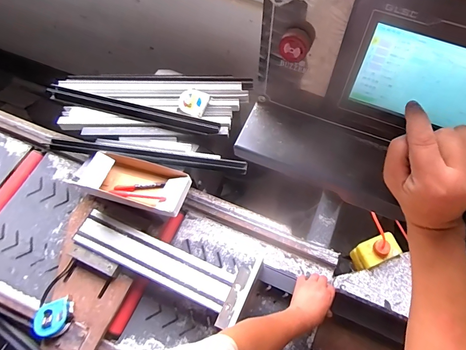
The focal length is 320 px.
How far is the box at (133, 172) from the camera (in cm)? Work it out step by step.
Endpoints: (80, 167), (185, 197)
Actual span ≈ 24.7 cm
Span in pixels = sqrt((185 - 80)^2 + (197 - 167)^2) = 109 px
Distance from the camera = focal length * actual span / span in pixels = 320 * 24.7 / 109 = 72.5 cm
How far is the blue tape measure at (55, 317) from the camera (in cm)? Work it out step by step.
Endpoints: (52, 300), (52, 338)
Actual span ≈ 7.7 cm
Span in pixels = 338 - 300 = 38 px
Distance from the camera = focal length * actual span / span in pixels = 320 * 7.7 / 38 = 64.8 cm
